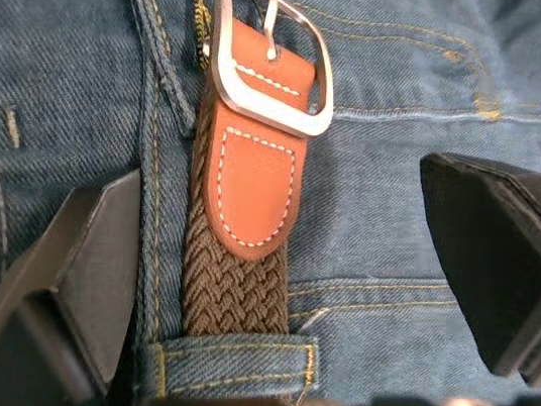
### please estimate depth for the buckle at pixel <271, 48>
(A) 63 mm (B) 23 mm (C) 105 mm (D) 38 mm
C

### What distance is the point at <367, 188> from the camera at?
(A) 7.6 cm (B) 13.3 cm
B

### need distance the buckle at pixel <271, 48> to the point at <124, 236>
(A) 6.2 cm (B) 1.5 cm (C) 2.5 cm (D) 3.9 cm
A

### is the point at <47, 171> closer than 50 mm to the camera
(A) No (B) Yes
A

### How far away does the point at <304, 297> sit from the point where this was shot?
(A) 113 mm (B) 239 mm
A

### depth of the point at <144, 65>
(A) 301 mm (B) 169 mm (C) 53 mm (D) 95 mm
D

